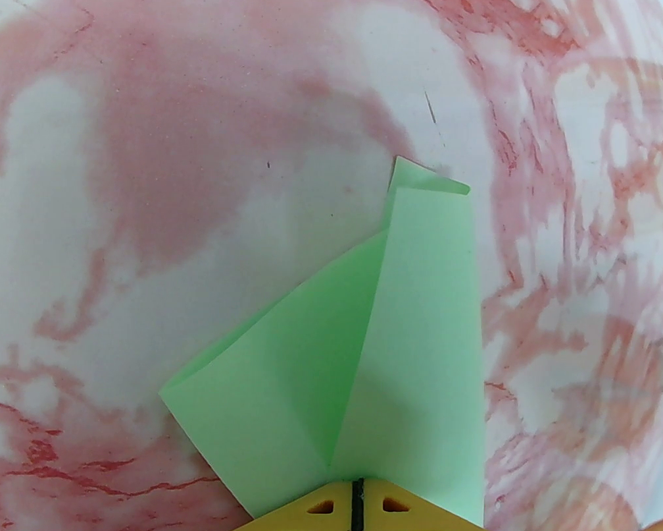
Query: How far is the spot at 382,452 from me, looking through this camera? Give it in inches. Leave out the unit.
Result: 3.5
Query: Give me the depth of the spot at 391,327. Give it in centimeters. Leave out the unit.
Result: 9.0
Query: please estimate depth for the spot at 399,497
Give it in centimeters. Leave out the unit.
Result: 7.8
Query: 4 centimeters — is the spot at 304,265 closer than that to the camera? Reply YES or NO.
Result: NO.
